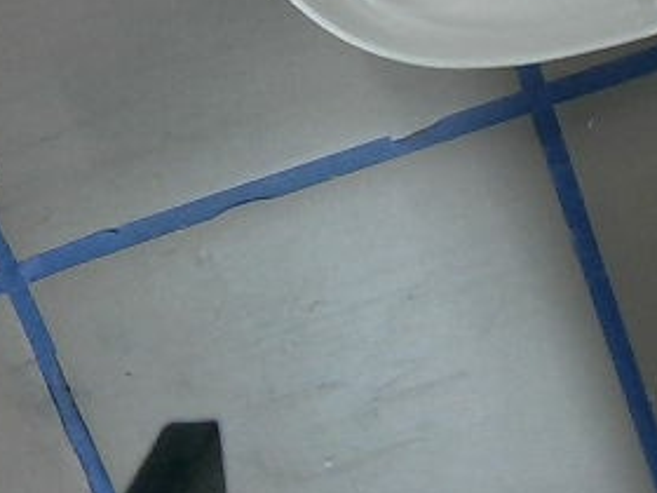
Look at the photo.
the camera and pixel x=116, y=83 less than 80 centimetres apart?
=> Yep
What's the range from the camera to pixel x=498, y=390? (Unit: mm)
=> Pixel x=498, y=390 sits about 457 millimetres away.
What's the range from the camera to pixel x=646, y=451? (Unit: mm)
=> 451 millimetres from the camera.
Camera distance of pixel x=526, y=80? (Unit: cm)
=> About 43.8 centimetres from the camera.
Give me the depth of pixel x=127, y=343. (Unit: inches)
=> Looks like 18.8 inches.
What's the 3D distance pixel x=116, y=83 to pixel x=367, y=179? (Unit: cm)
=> About 11.2 centimetres, straight-line.
